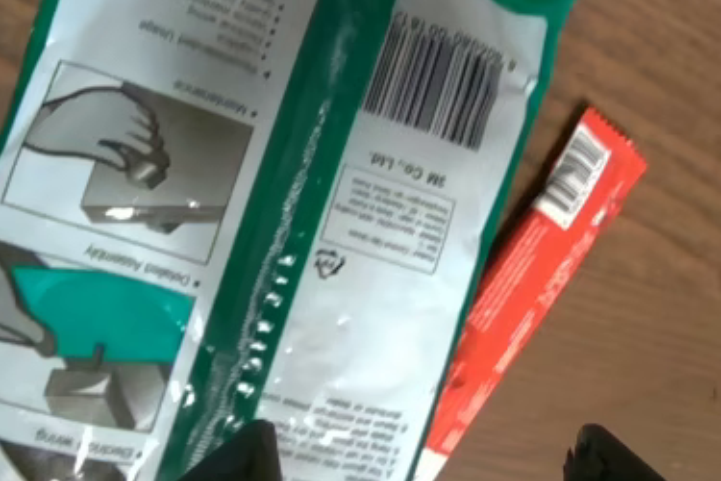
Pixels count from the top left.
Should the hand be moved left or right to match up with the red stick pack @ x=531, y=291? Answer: right
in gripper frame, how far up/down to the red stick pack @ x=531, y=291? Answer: 3.6 cm down
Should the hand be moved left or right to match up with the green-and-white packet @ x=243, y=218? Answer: left
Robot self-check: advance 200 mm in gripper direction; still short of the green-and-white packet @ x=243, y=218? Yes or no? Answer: no
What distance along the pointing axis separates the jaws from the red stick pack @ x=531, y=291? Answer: approximately 10.8 cm
